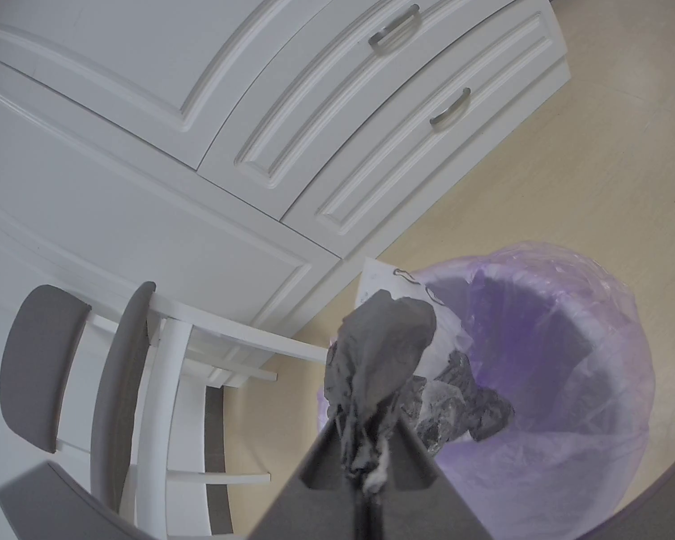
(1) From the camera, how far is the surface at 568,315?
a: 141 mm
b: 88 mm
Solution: b
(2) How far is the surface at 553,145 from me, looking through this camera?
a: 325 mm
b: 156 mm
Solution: a
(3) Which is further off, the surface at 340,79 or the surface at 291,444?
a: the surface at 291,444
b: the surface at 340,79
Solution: a
